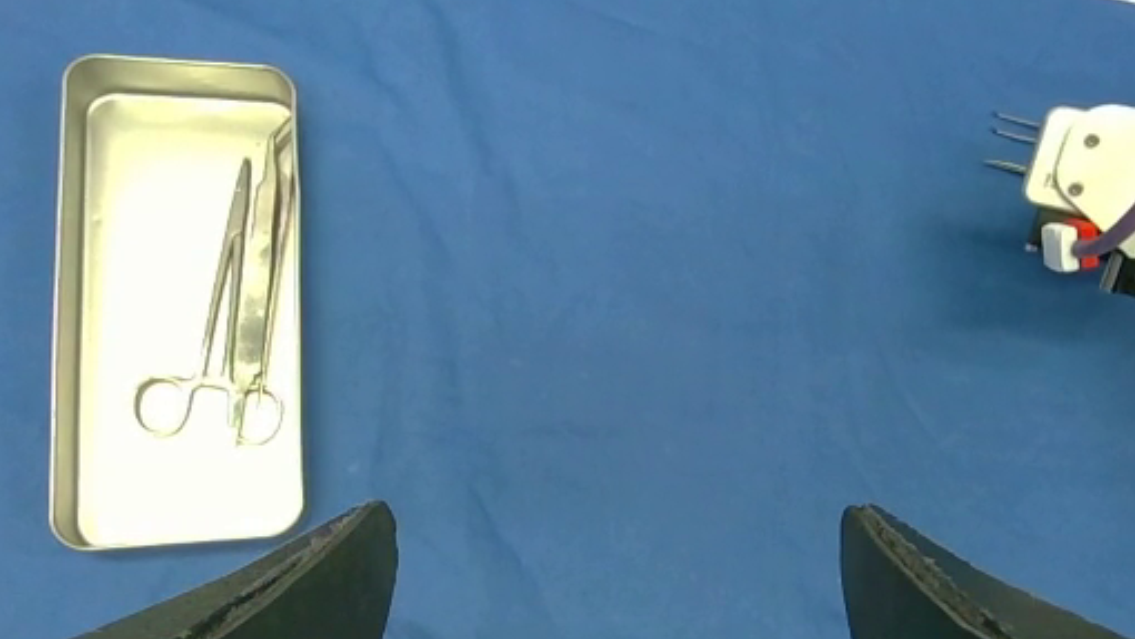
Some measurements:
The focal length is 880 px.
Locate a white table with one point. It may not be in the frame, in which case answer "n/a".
n/a

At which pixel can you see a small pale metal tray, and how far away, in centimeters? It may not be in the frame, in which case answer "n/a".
(121, 277), 36.5 centimetres

